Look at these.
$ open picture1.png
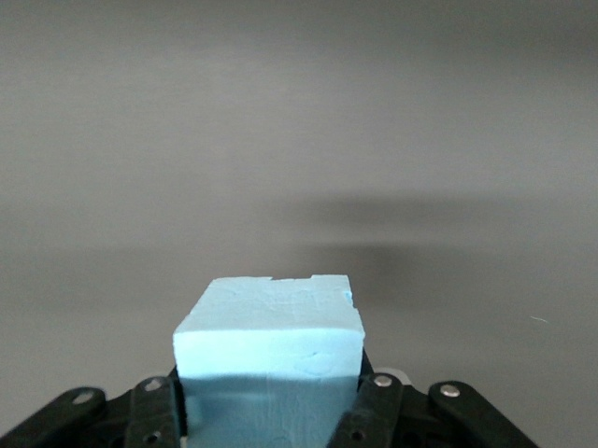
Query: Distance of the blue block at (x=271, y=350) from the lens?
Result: Looks like 0.109m.
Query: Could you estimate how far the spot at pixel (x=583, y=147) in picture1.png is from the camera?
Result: Roughly 0.351m.
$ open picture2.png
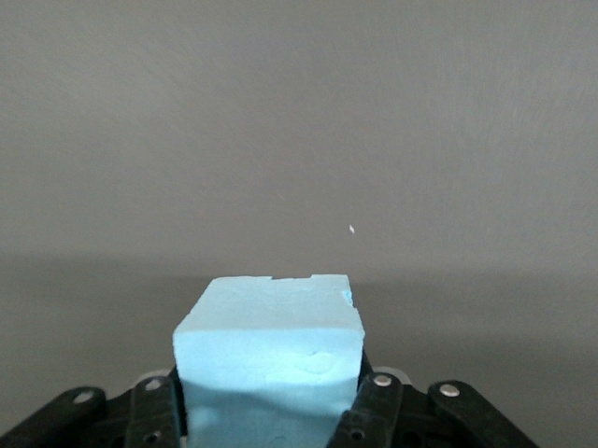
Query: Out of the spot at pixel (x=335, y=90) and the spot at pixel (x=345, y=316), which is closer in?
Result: It's the spot at pixel (x=345, y=316).
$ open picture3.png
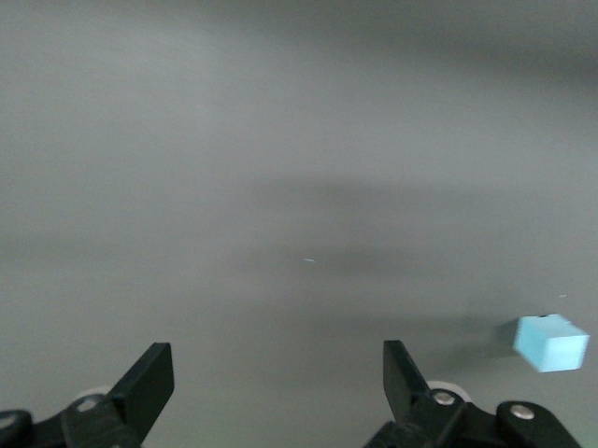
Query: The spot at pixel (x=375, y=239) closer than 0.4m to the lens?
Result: no
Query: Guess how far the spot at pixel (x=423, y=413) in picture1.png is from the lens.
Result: Depth: 0.106m.
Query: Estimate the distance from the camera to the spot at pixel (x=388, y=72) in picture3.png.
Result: It's roughly 0.434m from the lens.
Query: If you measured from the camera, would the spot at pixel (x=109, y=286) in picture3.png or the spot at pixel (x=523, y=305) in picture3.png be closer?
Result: the spot at pixel (x=109, y=286) in picture3.png
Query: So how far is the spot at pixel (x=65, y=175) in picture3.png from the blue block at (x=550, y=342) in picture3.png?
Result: Estimated: 0.688m.
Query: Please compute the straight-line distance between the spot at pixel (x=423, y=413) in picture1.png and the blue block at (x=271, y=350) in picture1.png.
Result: About 0.049m apart.
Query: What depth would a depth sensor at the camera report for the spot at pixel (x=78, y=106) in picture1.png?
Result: Depth: 0.353m.
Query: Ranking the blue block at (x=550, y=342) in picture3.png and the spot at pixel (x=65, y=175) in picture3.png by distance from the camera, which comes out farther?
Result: It's the blue block at (x=550, y=342) in picture3.png.
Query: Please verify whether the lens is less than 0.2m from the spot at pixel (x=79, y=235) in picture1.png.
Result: no
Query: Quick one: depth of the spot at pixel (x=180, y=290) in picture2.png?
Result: It's 0.270m away.
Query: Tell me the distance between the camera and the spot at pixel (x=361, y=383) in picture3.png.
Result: Looks like 0.567m.
